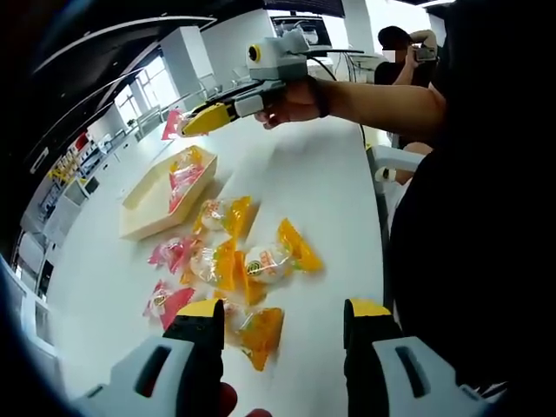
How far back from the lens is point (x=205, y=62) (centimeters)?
272 centimeters
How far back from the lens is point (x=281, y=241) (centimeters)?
15 centimeters
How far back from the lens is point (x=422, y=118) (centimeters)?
18 centimeters
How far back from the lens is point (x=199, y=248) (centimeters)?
16 centimeters
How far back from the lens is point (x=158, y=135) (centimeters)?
68 centimeters
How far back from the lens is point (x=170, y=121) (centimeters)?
16 centimeters
